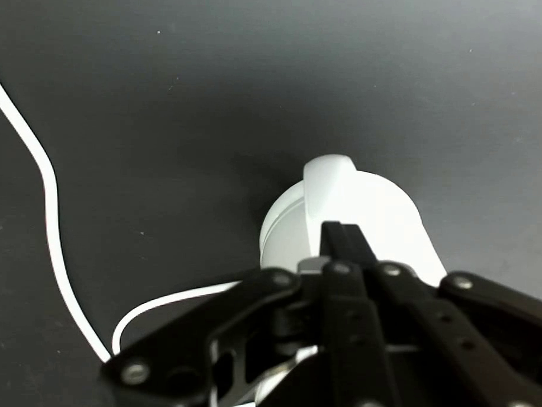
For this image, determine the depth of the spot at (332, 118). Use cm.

32.8 centimetres

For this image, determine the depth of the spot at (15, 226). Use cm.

37.8 centimetres

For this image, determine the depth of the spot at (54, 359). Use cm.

45.5 centimetres

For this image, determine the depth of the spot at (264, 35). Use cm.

30.2 centimetres

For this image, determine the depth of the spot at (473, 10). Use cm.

29.2 centimetres

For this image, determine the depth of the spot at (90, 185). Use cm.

35.9 centimetres

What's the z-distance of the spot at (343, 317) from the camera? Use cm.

9.7 centimetres

